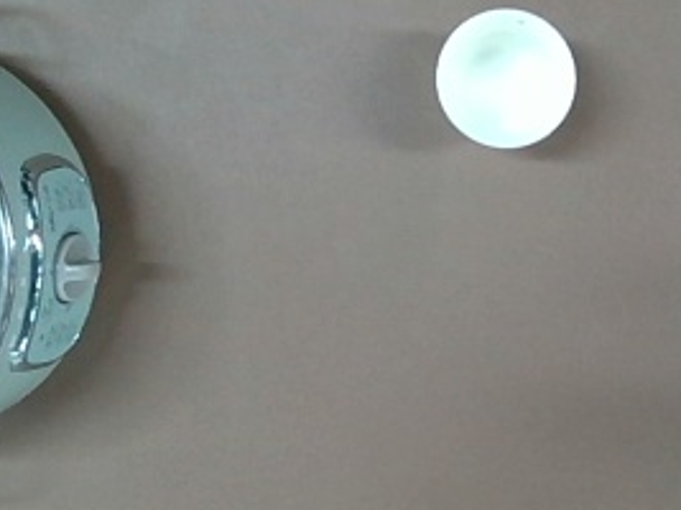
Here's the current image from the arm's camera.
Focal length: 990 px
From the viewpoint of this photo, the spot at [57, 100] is 66.3 cm away.
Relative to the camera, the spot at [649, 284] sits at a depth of 62.5 cm.
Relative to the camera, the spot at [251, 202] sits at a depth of 65.3 cm.
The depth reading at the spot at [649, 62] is 61.2 cm.
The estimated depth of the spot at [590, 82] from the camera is 61.8 cm.
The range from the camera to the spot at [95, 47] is 65.7 cm.
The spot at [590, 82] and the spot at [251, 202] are 23.2 cm apart.
